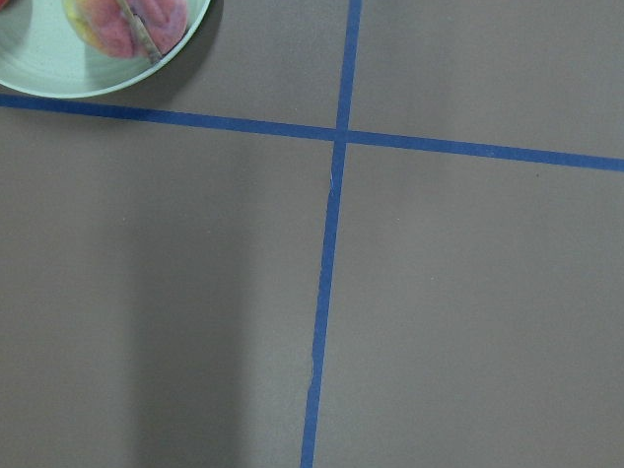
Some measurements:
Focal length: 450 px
Tell me the distance from the camera to the spot at (19, 187). Roughly is fine.

369 mm

Estimate the distance from the camera to the spot at (317, 152). Roughly is fine.

376 mm

Say whether the spot at (366, 338) is located less than 700 mm from the camera that shot this.

yep

What's the depth to the spot at (158, 326)? Roughly is fine.

376 mm

The spot at (452, 393) is how far from the camera? Roughly is fine.

385 mm

depth of the spot at (219, 57)
Roughly is fine.

372 mm

Please estimate how far the spot at (219, 57) lies from the spot at (452, 393). Roughly is fine.

341 mm

depth of the spot at (58, 56)
Roughly is fine.

359 mm

